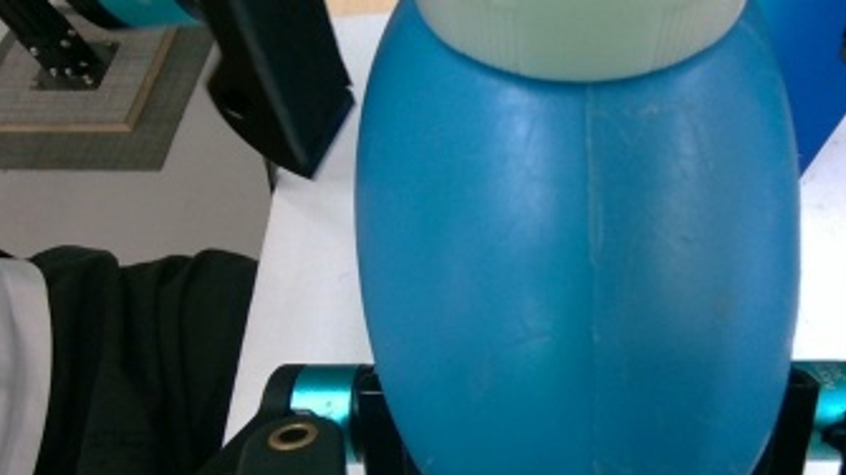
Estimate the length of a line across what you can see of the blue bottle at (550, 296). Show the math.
True size ≈ 4.5 cm
Endpoints: (364, 296), (796, 296)
Size in pixels = 796 − 364 = 432 px
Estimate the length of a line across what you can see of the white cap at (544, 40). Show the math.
True size ≈ 2.2 cm
Endpoints: (445, 40), (713, 40)
Size in pixels = 713 − 445 = 268 px
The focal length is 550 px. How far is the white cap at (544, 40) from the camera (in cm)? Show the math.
Depth = focal length × true size ÷ size in pixels = 550 × 2.2 ÷ 268 = 4.5 cm
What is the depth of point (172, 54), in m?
1.58
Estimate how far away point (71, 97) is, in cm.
149.2
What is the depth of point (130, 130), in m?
1.44
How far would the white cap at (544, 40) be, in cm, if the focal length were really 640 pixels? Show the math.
Depth = focal length × true size ÷ size in pixels = 640 × 2.2 ÷ 268 = 5.3 cm
